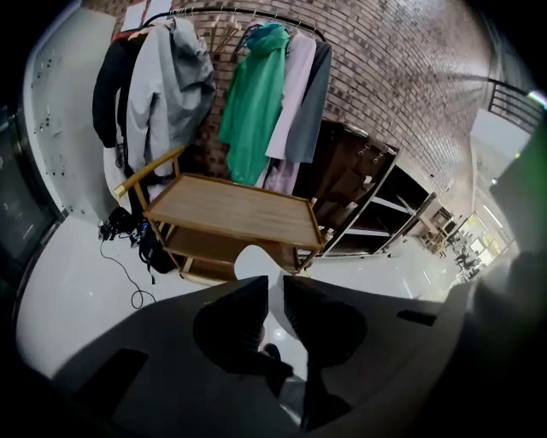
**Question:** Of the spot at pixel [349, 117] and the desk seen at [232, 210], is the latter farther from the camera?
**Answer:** no

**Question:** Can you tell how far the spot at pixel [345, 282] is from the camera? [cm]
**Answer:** roughly 112.1 cm

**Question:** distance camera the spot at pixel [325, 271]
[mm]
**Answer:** roughly 1153 mm

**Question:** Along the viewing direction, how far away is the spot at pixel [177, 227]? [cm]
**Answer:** roughly 56.5 cm

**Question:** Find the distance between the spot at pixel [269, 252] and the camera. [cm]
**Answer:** roughly 63.1 cm

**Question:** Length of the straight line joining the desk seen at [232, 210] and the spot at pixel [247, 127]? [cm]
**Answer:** roughly 33.3 cm

